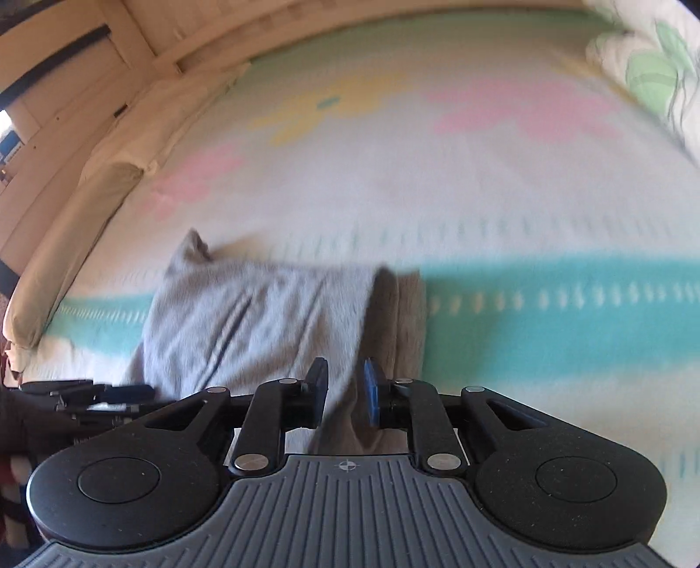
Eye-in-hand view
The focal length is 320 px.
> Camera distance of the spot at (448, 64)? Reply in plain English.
Roughly 56.7 centimeters from the viewpoint.
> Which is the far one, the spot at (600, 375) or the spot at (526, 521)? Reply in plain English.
the spot at (600, 375)
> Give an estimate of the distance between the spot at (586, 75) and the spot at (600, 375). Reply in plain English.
Roughly 64.0 centimeters in a straight line.
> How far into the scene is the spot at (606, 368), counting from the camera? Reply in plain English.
About 20.6 centimeters from the camera.
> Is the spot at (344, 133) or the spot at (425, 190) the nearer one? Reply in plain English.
Pretty sure it's the spot at (425, 190).
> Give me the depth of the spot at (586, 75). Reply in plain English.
42.6 centimeters.
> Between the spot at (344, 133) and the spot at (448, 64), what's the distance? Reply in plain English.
Roughly 33.3 centimeters in a straight line.
